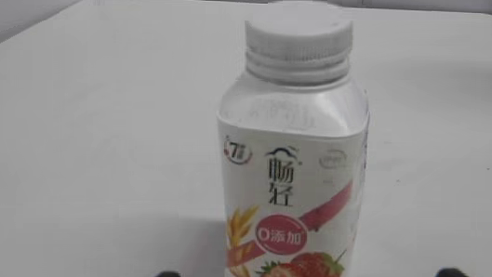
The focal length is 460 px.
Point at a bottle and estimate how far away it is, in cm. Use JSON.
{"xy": [294, 212], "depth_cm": 17.0}
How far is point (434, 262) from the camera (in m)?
0.23
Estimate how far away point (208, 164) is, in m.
0.31
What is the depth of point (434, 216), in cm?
26.6
